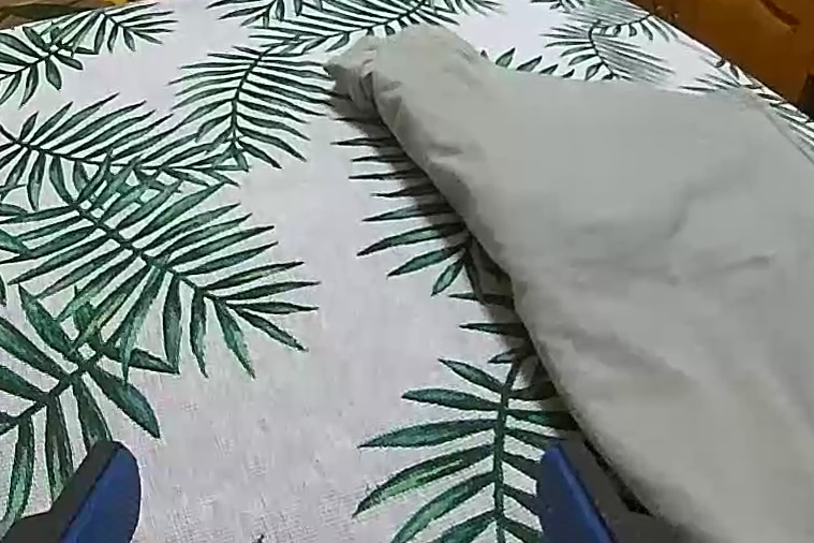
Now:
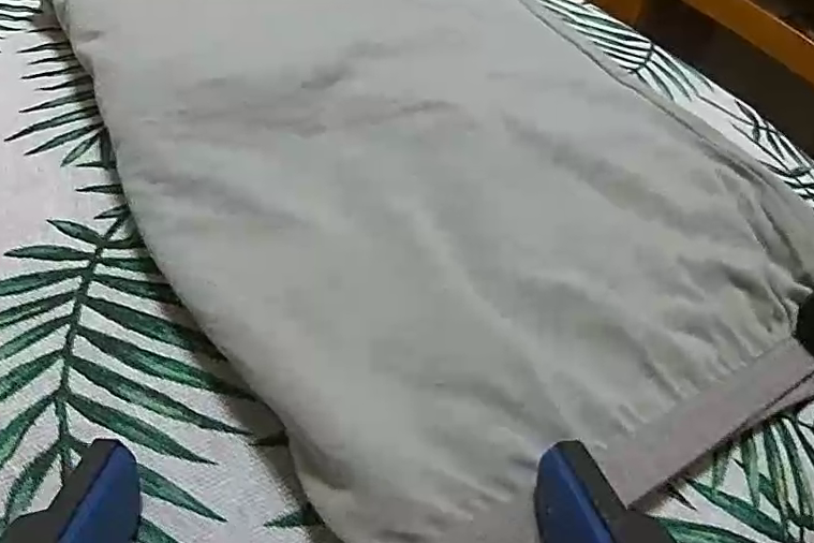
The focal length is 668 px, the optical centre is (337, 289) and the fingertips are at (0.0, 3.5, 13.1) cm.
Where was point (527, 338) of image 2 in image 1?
out of view
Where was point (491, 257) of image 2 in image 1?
out of view
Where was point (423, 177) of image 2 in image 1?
[763, 337]
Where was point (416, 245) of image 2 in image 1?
[772, 409]
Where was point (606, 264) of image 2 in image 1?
out of view
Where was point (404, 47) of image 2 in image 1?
[714, 187]
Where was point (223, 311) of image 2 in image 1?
[654, 476]
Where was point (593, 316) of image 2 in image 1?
out of view
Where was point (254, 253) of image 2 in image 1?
[661, 415]
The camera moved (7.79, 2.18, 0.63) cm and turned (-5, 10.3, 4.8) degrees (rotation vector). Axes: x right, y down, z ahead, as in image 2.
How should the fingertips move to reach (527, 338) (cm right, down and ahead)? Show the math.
In image 1: out of view, so can't triangulate
Estimated depth ≈ 15.4 cm
Right of the camera = (x − centre x) × depth ÷ focal length = (527 − 337) × 15.4 ÷ 668 = 4.4 cm
Down from the camera = (y − centre y) × depth ÷ focal length = (338 − 289) × 15.4 ÷ 668 = 1.1 cm
Offset = (right, down, depth) − fingertips = (4.4, 1.1, 15.4) − (0.0, 3.5, 13.1) = (4.4, -2.4, 2.3) cm
If I closed now, would that point be between the fingertips? no
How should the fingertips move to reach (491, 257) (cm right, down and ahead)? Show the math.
In image 1: out of view, so can't triangulate
Estimated depth ≈ 17.2 cm
Right of the camera ≈ 4.1 cm
Down from the camera ≈ -0.9 cm
Offset = (right, down, depth) − fingertips = (4.1, -0.9, 17.2) − (0.0, 3.5, 13.1) = (4.1, -4.4, 4.1) cm
If I closed now, would that point be between the fingertips? no
